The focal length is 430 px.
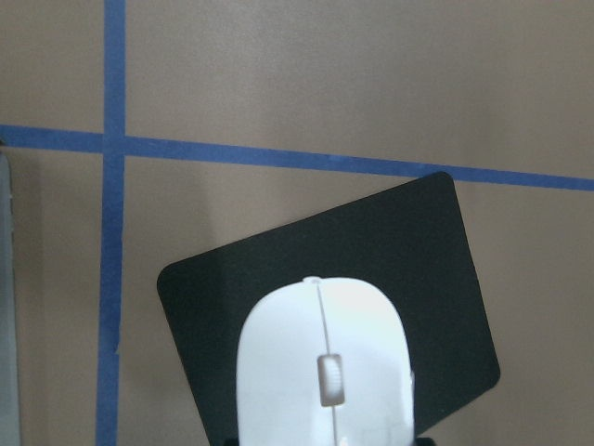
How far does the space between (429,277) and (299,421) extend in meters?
0.185

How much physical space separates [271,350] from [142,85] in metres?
0.157

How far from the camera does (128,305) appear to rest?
8.67 inches

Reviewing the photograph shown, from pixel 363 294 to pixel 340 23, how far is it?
19.3cm

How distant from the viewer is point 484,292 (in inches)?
12.48

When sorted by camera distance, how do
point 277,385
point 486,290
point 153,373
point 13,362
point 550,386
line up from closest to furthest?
point 277,385, point 13,362, point 153,373, point 486,290, point 550,386

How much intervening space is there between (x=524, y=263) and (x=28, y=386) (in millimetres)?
334

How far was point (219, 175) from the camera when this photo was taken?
239mm

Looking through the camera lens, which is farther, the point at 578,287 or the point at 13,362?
the point at 578,287

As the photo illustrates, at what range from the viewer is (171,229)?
229 millimetres

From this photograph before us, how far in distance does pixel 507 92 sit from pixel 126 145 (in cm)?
27.5

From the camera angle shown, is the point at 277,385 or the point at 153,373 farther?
the point at 153,373

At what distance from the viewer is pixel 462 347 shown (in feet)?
1.008

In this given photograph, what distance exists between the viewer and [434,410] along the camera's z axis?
0.976 feet

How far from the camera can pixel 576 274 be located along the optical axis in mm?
359

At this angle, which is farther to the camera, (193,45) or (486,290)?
(486,290)

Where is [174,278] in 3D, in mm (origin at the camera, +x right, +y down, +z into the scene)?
(-65, 28, 229)

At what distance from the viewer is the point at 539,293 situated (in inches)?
13.42

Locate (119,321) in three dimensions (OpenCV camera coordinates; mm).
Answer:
(-90, 49, 218)

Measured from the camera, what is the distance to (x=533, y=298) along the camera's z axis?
338mm

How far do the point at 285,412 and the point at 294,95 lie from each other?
182 millimetres

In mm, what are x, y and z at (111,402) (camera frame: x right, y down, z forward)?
(-93, 90, 217)

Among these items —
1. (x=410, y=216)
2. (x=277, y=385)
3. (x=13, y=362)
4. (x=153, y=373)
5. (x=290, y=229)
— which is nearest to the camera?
(x=277, y=385)
